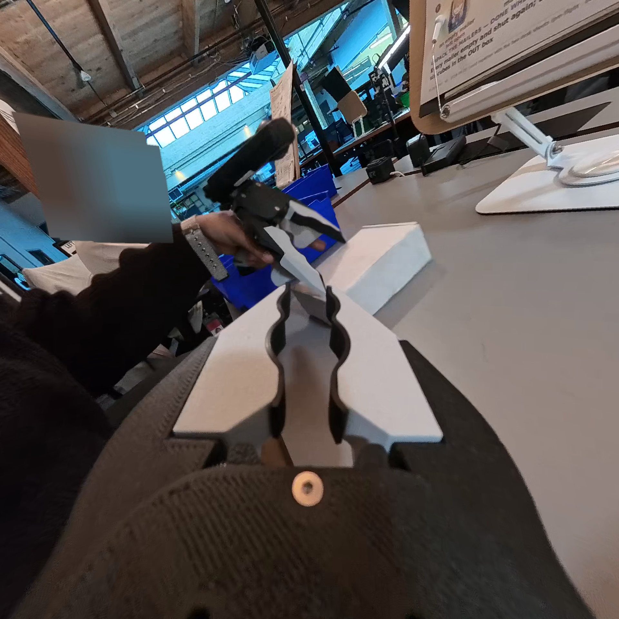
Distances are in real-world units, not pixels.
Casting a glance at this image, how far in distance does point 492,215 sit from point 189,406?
1.376ft

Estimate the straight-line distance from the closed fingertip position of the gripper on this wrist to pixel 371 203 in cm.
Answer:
59.2

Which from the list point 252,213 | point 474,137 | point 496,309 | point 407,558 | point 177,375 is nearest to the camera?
point 407,558

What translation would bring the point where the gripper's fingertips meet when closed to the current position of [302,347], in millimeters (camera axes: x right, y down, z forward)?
(-10, 65, 190)

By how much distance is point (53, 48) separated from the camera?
3.239 meters

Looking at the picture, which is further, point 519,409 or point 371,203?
point 371,203

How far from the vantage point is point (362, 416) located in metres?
0.068

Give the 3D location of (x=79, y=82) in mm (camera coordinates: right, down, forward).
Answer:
(-3499, -3459, 3956)

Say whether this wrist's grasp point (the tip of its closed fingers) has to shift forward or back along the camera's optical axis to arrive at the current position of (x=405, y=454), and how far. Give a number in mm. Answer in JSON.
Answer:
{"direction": "back", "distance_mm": 93}

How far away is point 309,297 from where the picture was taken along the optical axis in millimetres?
329

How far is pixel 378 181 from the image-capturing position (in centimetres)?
77.3

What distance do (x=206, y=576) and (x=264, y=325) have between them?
0.070 m

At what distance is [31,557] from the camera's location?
171mm

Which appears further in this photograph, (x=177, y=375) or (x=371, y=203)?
(x=371, y=203)

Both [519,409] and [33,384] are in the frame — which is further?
[33,384]

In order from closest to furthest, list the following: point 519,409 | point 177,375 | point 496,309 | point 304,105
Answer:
point 177,375, point 519,409, point 496,309, point 304,105

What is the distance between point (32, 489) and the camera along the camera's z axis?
0.192 metres

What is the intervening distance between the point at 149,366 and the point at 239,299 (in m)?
0.793

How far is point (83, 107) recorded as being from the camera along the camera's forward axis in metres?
4.437

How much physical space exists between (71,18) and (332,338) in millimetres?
5286

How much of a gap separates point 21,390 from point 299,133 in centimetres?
524.9

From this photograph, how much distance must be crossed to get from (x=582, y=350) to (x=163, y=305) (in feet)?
1.435

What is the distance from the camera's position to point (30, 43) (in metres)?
3.008

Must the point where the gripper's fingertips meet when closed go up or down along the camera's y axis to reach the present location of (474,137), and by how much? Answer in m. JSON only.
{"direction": "up", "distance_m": 0.408}

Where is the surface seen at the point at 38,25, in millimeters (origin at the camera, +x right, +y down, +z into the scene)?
(-3019, -3159, 2893)

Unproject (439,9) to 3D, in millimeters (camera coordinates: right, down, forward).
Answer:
(141, -326, 282)

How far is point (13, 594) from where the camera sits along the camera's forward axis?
15.6 centimetres
